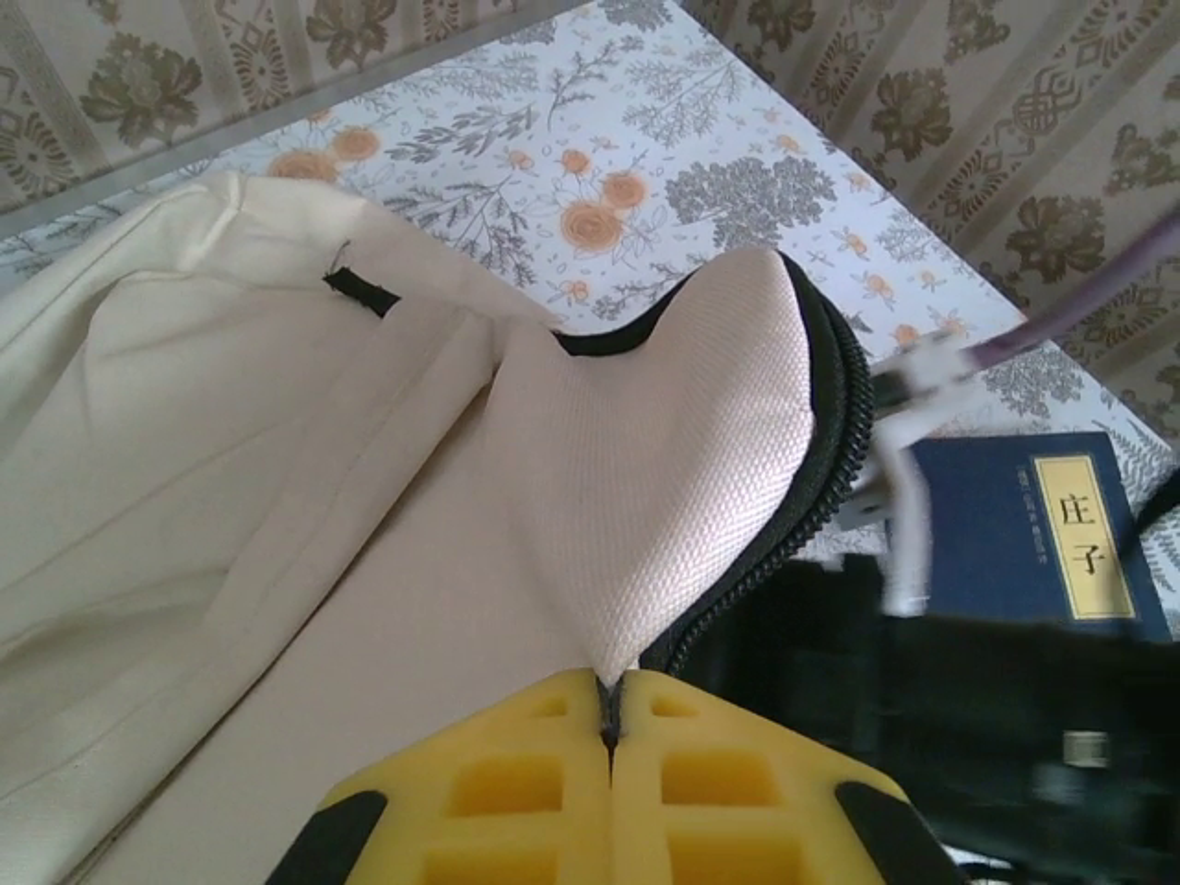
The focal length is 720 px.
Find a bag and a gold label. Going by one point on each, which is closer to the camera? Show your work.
Bag: at (240, 406), depth ~ 34.5 cm
Gold label: at (1096, 581), depth ~ 38.4 cm
Depths: 34.5 < 38.4
Closer to the camera: bag
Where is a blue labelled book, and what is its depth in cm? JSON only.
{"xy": [1029, 511], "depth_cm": 40.2}
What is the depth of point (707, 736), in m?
0.072
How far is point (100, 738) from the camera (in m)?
0.268
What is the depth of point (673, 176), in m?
0.496
